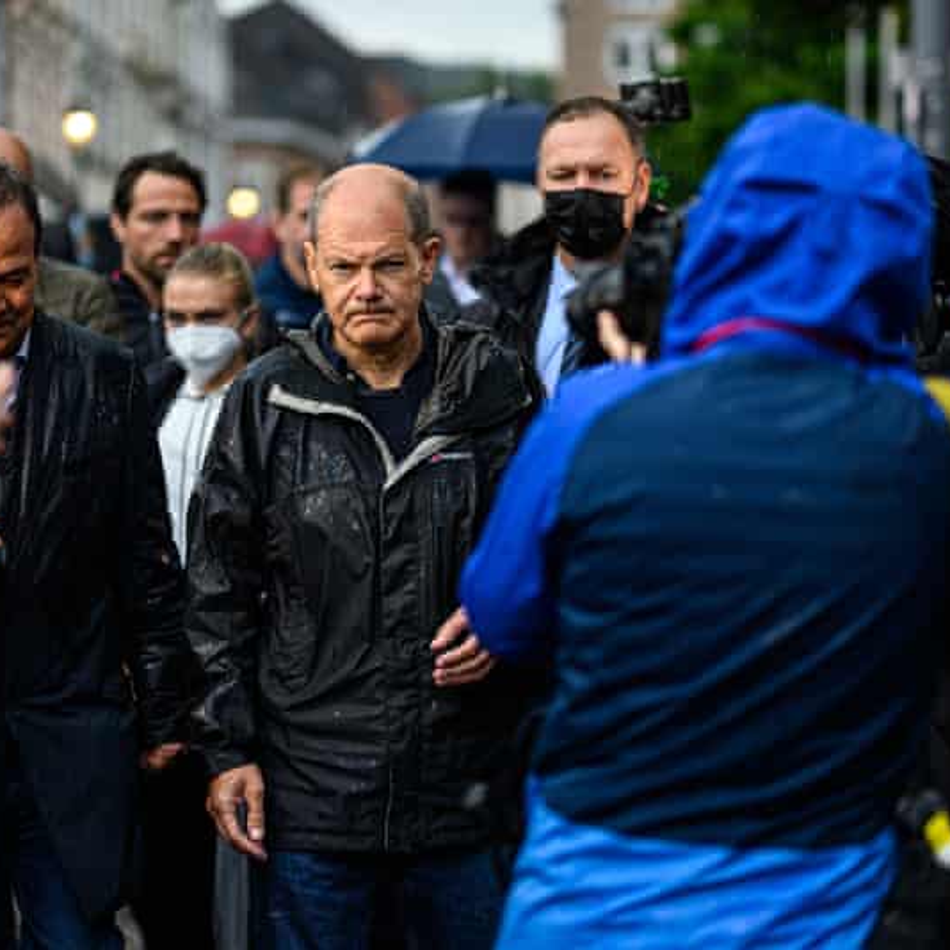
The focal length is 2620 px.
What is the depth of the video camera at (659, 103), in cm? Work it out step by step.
Edges: (619, 100), (690, 100)
Real span ≈ 21.2 cm
Span in pixels = 690 − 619 = 71 px
Distance from the camera = focal length × real span ÷ span in pixels = 2620 × 21.2 ÷ 71 = 782.3 cm
